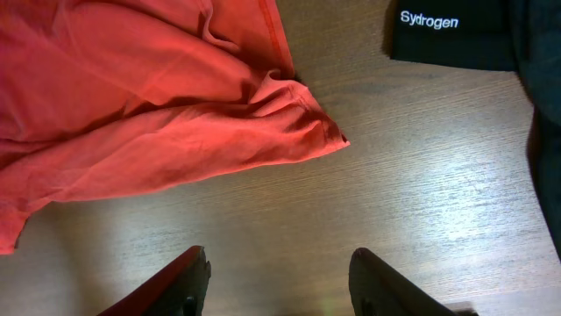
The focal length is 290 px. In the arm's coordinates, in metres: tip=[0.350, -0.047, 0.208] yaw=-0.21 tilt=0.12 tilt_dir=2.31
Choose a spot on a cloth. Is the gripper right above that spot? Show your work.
Cloth: pixel (154, 102)
Where the gripper would land: (298, 121)
Gap right in the image ~ -0.151 m
Gap up in the image ~ 0.015 m
Image right, in the arm's axes = (cos(yaw), sin(yaw)) = (cos(-0.21), sin(-0.21)) = (0.978, -0.208)
Image up, in the arm's axes = (-sin(yaw), cos(yaw)) = (0.208, 0.978)
Move = gap right * image right + gap up * image up = -0.151 * (0.978, -0.208) + 0.015 * (0.208, 0.978) = (-0.145, 0.046) m
New position = tip + move = (0.350, -0.047) + (-0.145, 0.046) = (0.205, -0.001) m
Distance to move = sqrt((-0.145)**2 + 0.046**2) = 0.152 m
Lined up (within 0.02 m)? 0.152 >= 0.02, so no
